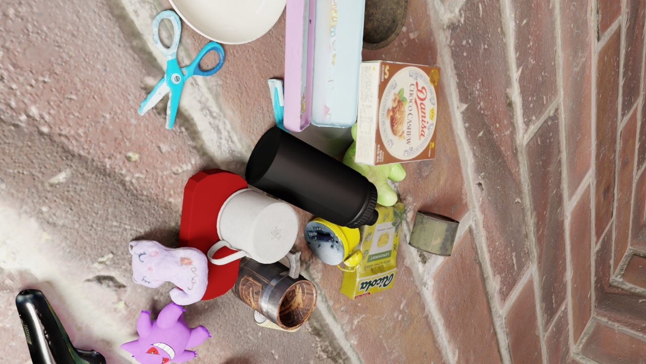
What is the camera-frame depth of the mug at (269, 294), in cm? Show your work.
Opposite edges: (239, 265), (313, 312)
Actual span parallel to the image plane ≈ 12.6 cm
Span in pixels = sqrt((313 - 239)^2 + (312 - 265)^2) = 88 px
Focal length ≈ 460 px
Distance from the camera = focal length * actual span / span in pixels = 460 * 12.6 / 88 = 65.9 cm
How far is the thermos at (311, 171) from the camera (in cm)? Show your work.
Opposite edges: (252, 150), (377, 218)
Actual span parallel to the image plane ≈ 20.5 cm
Span in pixels = sqrt((377 - 252)^2 + (218 - 150)^2) = 142 px
Distance from the camera = focal length * actual span / span in pixels = 460 * 20.5 / 142 = 66.4 cm
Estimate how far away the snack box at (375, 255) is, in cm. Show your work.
Opposite edges: (377, 205), (365, 295)
Actual span parallel to the image plane ≈ 17.0 cm
Span in pixels = sqrt((377 - 365)^2 + (295 - 205)^2) = 91 px
Distance from the camera = focal length * actual span / span in pixels = 460 * 17.0 / 91 = 85.9 cm
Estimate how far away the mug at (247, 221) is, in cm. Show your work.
Opposite edges: (215, 225), (298, 225)
Actual span parallel to the image plane ≈ 10.5 cm
Span in pixels = 298 - 215 = 83 px
Distance from the camera = focal length * actual span / span in pixels = 460 * 10.5 / 83 = 58.2 cm
